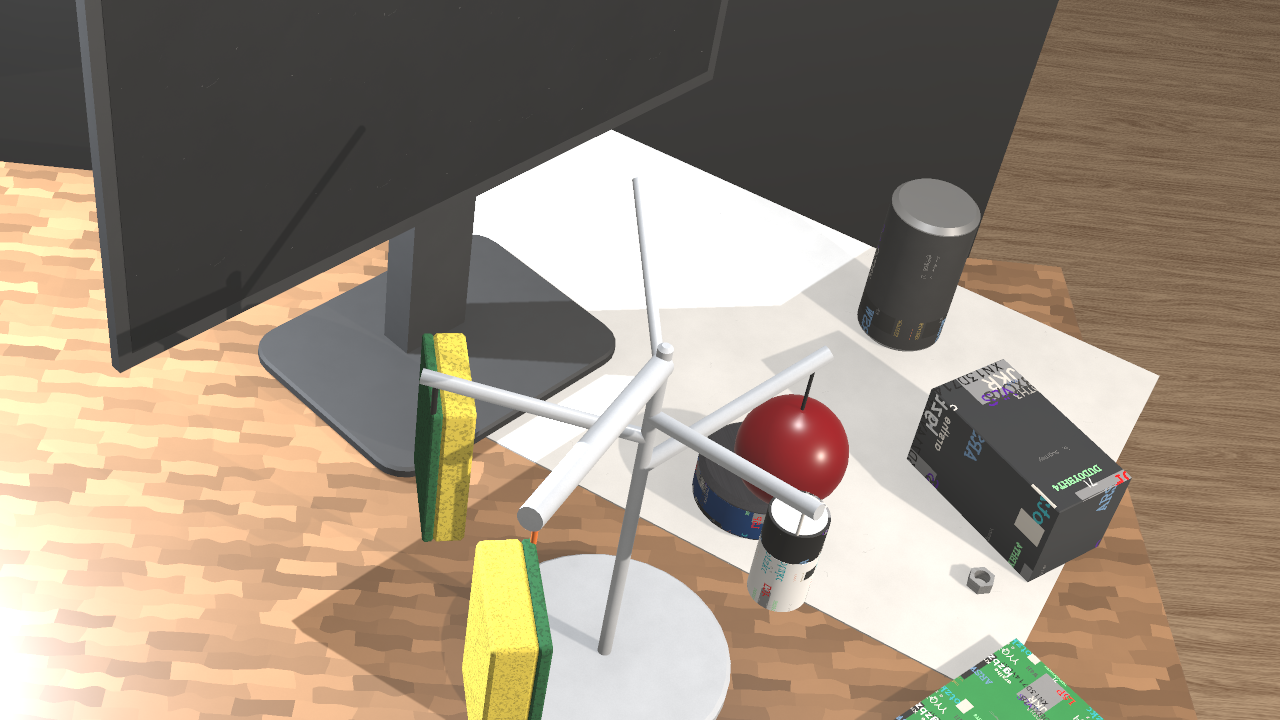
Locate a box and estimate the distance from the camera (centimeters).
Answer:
(1017, 469), 112.5 centimeters

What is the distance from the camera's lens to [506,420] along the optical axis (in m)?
1.19

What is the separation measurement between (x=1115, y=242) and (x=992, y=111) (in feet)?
3.62

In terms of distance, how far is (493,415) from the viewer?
1.18m

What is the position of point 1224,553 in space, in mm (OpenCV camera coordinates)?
(743, 246, 2168)

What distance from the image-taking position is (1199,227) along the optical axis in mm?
2681

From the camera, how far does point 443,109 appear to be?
1.07 meters

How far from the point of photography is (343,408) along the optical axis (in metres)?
1.17

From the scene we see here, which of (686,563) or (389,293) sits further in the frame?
(389,293)

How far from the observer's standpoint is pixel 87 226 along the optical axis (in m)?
1.28

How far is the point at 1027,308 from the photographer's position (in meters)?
1.37

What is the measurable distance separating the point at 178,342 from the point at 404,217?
0.17m

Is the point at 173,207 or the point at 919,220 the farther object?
the point at 919,220

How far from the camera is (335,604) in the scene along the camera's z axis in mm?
1059

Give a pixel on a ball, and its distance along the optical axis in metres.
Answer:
(795, 444), 0.961 metres

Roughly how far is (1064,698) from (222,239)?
1.925 ft

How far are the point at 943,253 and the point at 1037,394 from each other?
0.417 feet

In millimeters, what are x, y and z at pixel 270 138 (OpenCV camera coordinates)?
(-210, -126, 968)

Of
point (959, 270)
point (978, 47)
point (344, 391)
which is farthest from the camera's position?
point (978, 47)
